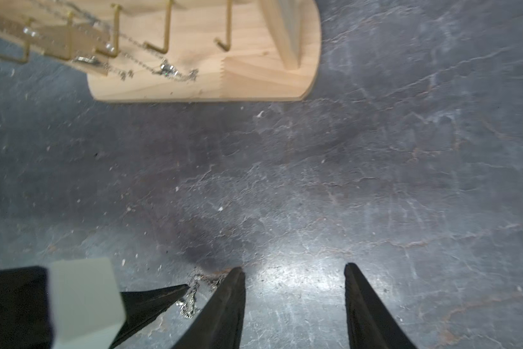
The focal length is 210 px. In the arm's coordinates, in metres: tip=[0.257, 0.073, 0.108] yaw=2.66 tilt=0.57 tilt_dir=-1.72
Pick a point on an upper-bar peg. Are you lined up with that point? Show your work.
Upper-bar peg: at (169, 0)
Where the gripper would land: (317, 231)
Gap right in the picture ≈ -0.083 m
Gap up in the picture ≈ 0.147 m
Picture right, in the arm's axes = (cos(yaw), sin(yaw)) = (cos(2.66), sin(2.66)) = (-0.886, 0.463)
Picture up, in the arm's axes = (-sin(yaw), cos(yaw)) = (-0.463, -0.886)
Move = gap right * picture right + gap up * picture up = -0.083 * (-0.886, 0.463) + 0.147 * (-0.463, -0.886) = (0.005, -0.169) m
Goal = tip + move = (0.257, 0.073) + (0.005, -0.169) = (0.262, -0.096) m
Distance to move = sqrt(0.005^2 + (-0.169)^2) = 0.169 m
Lined up (within 0.02 m)? 0.169 >= 0.02, so no
